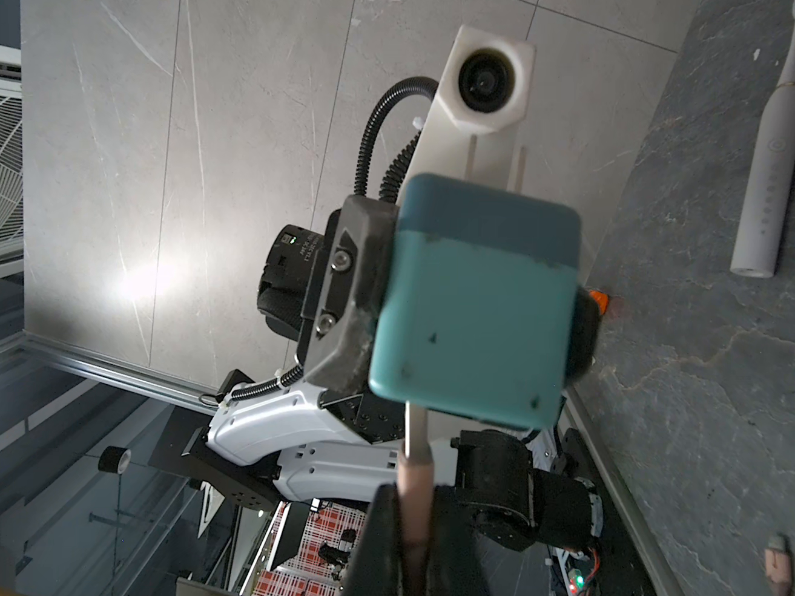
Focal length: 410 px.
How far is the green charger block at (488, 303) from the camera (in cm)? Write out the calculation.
True size ≈ 3.7 cm
Opposite edges: (388, 284), (571, 320)
Apparent size = √((571 − 388)² + (320 − 284)²) = 187 px
Distance = focal length × true size / apparent size = 410 × 3.7 / 187 = 8.1 cm
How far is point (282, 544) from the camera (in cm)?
7.4
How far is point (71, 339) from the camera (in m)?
0.747
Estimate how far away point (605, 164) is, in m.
0.618
